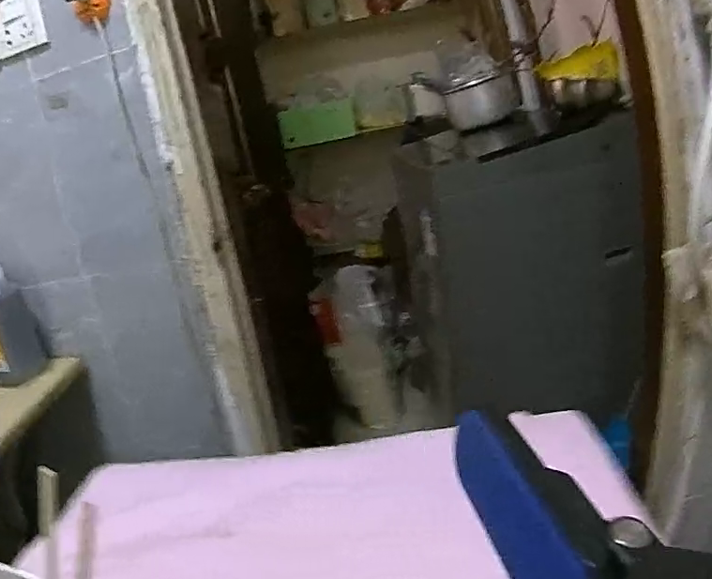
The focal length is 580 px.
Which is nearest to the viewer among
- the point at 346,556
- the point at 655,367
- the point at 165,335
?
the point at 346,556

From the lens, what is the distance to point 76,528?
414 millimetres

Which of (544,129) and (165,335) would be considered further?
(544,129)

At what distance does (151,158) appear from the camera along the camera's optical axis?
28.22 inches

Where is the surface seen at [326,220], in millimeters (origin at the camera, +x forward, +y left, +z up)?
(1889, 94, 224)

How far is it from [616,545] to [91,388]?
2.870 feet

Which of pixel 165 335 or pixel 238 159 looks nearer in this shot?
pixel 165 335

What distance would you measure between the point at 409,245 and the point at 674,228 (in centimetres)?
80.5

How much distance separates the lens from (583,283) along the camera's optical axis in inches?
45.96

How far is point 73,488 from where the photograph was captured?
2.896 ft

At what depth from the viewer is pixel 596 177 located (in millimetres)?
1111

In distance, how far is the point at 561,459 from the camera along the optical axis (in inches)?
17.39

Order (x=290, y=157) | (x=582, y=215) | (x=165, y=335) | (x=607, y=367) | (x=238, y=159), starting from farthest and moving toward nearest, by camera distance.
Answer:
1. (x=290, y=157)
2. (x=238, y=159)
3. (x=607, y=367)
4. (x=582, y=215)
5. (x=165, y=335)

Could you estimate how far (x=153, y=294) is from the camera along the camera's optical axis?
2.541 ft

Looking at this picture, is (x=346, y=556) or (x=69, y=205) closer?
(x=346, y=556)

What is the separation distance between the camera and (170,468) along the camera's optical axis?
0.501 metres

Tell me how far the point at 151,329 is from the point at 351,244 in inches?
45.86

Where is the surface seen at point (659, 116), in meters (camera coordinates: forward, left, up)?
(0.744, -0.464, 0.236)

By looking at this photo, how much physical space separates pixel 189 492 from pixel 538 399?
965mm

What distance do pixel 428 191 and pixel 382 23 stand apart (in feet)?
3.461

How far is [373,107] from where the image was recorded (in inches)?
75.43

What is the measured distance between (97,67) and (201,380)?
47.2 cm

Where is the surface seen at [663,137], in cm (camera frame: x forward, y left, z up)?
(74.4, -46.5, 20.5)
